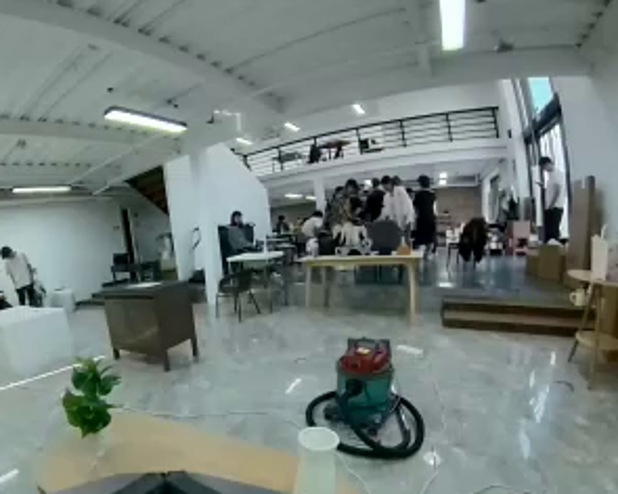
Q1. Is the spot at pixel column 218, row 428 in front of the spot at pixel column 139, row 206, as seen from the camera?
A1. Yes.

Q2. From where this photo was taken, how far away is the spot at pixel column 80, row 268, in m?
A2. Around 5.05 meters.

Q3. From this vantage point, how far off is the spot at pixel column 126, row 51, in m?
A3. Around 2.30 meters.

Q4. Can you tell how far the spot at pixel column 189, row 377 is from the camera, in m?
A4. Around 2.20 meters.

